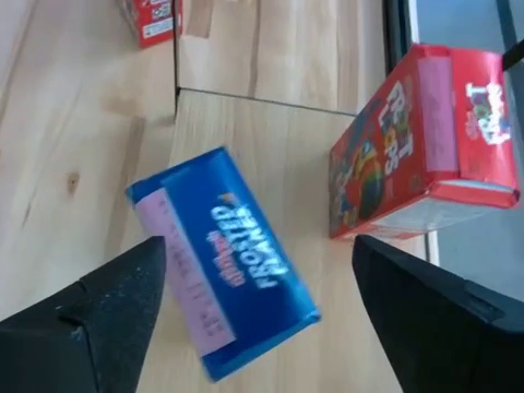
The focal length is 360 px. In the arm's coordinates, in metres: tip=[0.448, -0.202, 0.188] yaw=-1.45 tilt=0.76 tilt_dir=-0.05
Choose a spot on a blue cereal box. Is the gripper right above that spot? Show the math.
Blue cereal box: at (221, 262)
Going straight down, the gripper lands at: (265, 259)
Offset right in the picture: about -0.014 m
Offset up in the picture: about -0.001 m
Picture right, in the arm's axes = (cos(yaw), sin(yaw)) = (cos(-1.45), sin(-1.45)) = (0.121, -0.993)
Picture up, in the arm's axes = (-sin(yaw), cos(yaw)) = (0.993, 0.121)
Move = offset right * picture right + offset up * picture up = -0.014 * (0.121, -0.993) + (-0.001) * (0.993, 0.121) = (-0.003, 0.014) m
Target = tip + move = (0.448, -0.202) + (-0.003, 0.014) = (0.445, -0.188) m
Length of the move = sqrt((-0.003)^2 + 0.014^2) = 0.014 m
Lined up (within 0.02 m)? 0.014 < 0.02, so yes
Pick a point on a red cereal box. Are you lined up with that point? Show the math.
Red cereal box: at (428, 142)
Going straight down, the gripper lands at: (265, 259)
Offset right in the picture: about 0.072 m
Offset up in the picture: about 0.051 m
Picture right, in the arm's axes = (cos(yaw), sin(yaw)) = (cos(-1.45), sin(-1.45)) = (0.121, -0.993)
Picture up, in the arm's axes = (-sin(yaw), cos(yaw)) = (0.993, 0.121)
Move = offset right * picture right + offset up * picture up = 0.072 * (0.121, -0.993) + 0.051 * (0.993, 0.121) = (0.059, -0.065) m
Target = tip + move = (0.448, -0.202) + (0.059, -0.065) = (0.507, -0.267) m
Length of the move = sqrt(0.059^2 + (-0.065)^2) = 0.088 m
Lined up (within 0.02 m)? 0.088 >= 0.02, so no
